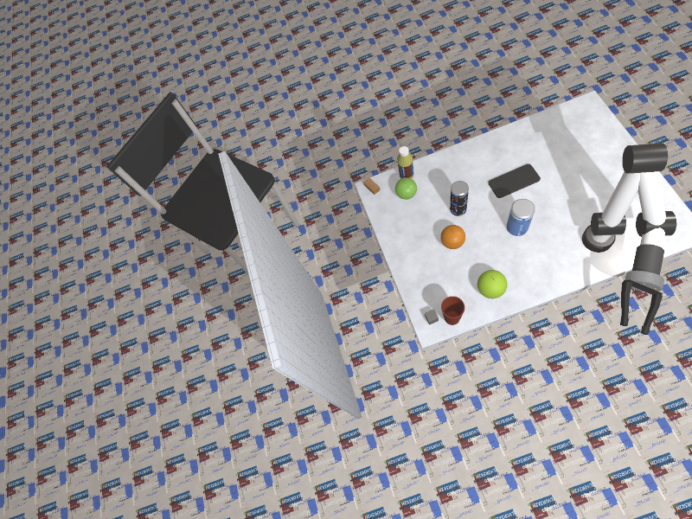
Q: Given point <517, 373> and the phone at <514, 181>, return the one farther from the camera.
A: Looks like point <517, 373>.
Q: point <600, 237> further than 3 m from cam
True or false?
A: False.
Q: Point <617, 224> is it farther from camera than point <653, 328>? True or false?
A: False.
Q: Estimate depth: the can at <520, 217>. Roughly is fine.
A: Close to 1.3 m.
